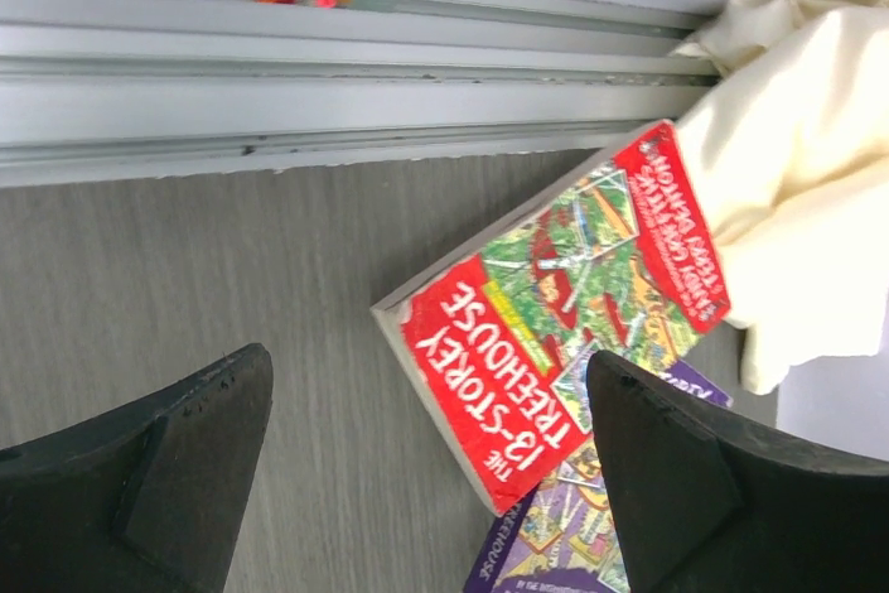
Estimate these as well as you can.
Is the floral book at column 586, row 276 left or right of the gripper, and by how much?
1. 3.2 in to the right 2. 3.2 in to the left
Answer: 1. 3.2 in to the right
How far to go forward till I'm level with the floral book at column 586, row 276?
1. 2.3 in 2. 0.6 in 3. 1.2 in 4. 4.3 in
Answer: 4. 4.3 in
